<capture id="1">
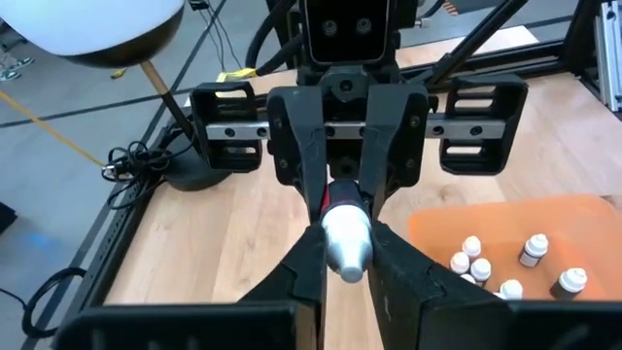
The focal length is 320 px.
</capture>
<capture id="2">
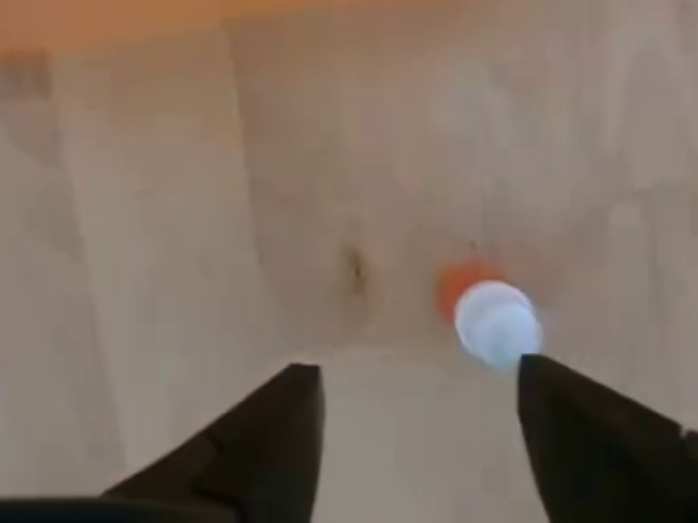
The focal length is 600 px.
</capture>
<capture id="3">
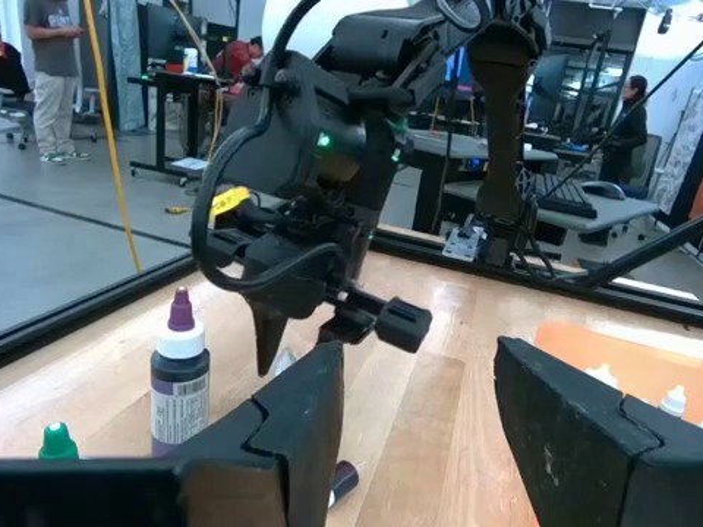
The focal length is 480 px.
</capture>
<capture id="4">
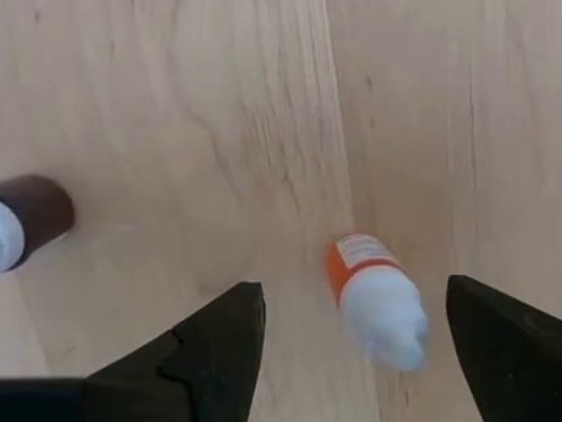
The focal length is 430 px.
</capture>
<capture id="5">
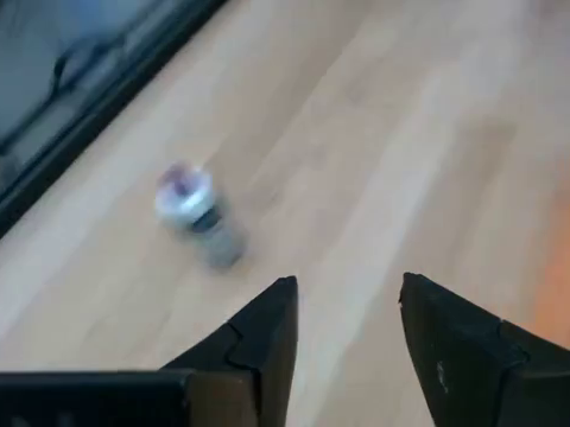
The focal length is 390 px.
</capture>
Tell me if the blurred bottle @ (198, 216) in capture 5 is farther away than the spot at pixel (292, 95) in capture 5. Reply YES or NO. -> NO
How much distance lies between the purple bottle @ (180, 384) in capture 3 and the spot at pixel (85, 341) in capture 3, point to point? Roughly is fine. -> approximately 20 centimetres
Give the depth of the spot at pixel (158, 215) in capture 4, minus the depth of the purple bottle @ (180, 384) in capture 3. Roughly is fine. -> -17 centimetres
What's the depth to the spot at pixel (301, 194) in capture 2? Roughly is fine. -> approximately 15 centimetres
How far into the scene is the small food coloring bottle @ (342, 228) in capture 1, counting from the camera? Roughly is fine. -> approximately 10 centimetres
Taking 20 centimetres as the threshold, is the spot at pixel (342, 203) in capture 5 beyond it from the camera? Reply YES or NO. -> YES
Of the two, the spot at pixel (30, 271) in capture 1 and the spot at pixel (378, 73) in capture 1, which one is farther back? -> the spot at pixel (30, 271) in capture 1
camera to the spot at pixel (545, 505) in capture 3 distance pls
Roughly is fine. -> approximately 8 centimetres
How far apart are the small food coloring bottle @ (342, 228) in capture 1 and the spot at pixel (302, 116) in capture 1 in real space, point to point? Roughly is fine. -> approximately 8 centimetres
